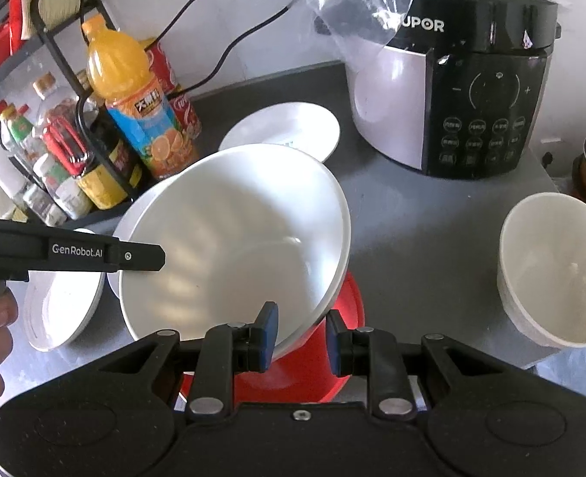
The depth of the rice cooker at (456, 93) is 23.9 centimeters.
Pixel (147, 109) has a depth from the camera of 36.8 centimeters.
The range from the camera to the smaller white bowl at (559, 279) is 25.6 centimeters.
Pixel (446, 12) has a depth from the camera of 18.1 centimeters.
Pixel (365, 323) is farther from the camera than pixel (178, 216) by 9.6 centimeters.
In this image, the depth of pixel (84, 52) is roughly 41.5 centimeters.
